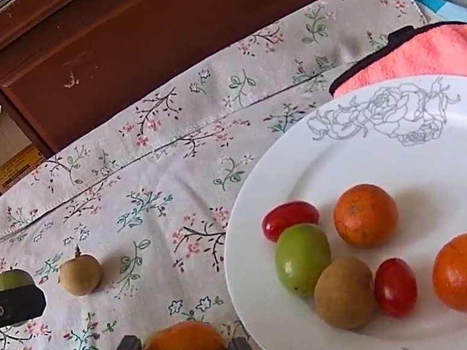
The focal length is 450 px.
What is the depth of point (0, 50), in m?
0.359
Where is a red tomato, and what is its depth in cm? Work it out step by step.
Location: (294, 213)
Edges: (262, 229), (315, 207)
Size in the image = √((315 - 262)² + (229 - 207)²) = 57 px
True size ≈ 3.0 cm
Depth = focal length × true size / size in the image = 450 × 3.0 / 57 = 23.7 cm
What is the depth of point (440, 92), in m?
0.229
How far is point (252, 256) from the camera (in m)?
0.237
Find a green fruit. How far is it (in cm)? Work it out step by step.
Location: (303, 256)
Edges: (283, 286), (317, 227)
Size in the image = √((317 - 283)² + (286 - 227)²) = 68 px
True size ≈ 3.2 cm
Depth = focal length × true size / size in the image = 450 × 3.2 / 68 = 21.2 cm
